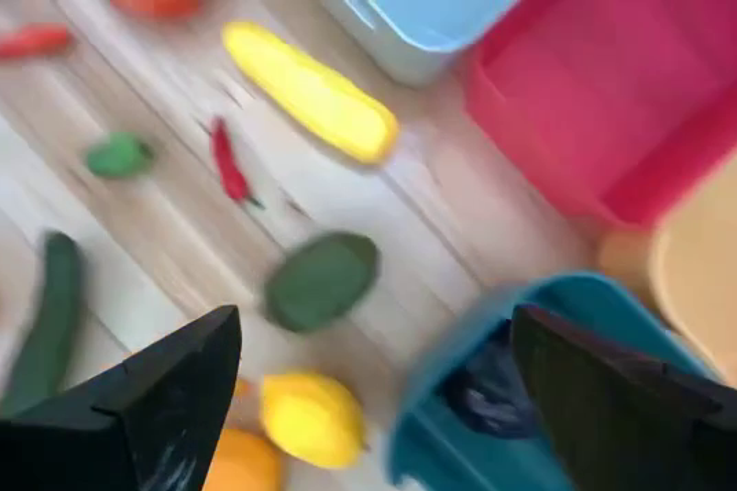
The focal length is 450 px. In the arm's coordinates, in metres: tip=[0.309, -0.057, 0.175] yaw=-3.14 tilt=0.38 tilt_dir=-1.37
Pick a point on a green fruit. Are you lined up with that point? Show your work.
Green fruit: at (322, 281)
Where the gripper would land: (374, 287)
Error right in the picture: about -0.029 m
Error up in the picture: about 0.004 m
Picture right, in the arm's axes = (cos(yaw), sin(yaw)) = (cos(-3.14), sin(-3.14)) = (-1.000, -0.002)
Picture up, in the arm's axes = (-sin(yaw), cos(yaw)) = (0.002, -1.000)
Move = error right * picture right + error up * picture up = -0.029 * (-1.000, -0.002) + 0.004 * (0.002, -1.000) = (0.029, -0.004) m
Goal = tip + move = (0.309, -0.057) + (0.029, -0.004) = (0.338, -0.061) m
Length of the move = sqrt(0.029^2 + (-0.004)^2) = 0.029 m
Lined up (within 0.02 m)? 0.029 >= 0.02, so no
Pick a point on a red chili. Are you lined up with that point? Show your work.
Red chili: at (237, 186)
Where the gripper would land: (374, 287)
Error right in the picture: about -0.085 m
Error up in the picture: about 0.061 m
Picture right, in the arm's axes = (cos(yaw), sin(yaw)) = (cos(-3.14), sin(-3.14)) = (-1.000, -0.002)
Picture up, in the arm's axes = (-sin(yaw), cos(yaw)) = (0.002, -1.000)
Move = error right * picture right + error up * picture up = -0.085 * (-1.000, -0.002) + 0.061 * (0.002, -1.000) = (0.085, -0.061) m
Goal = tip + move = (0.309, -0.057) + (0.085, -0.061) = (0.394, -0.118) m
Length of the move = sqrt(0.085^2 + (-0.061)^2) = 0.105 m
Lined up (within 0.02 m)? 0.105 >= 0.02, so no
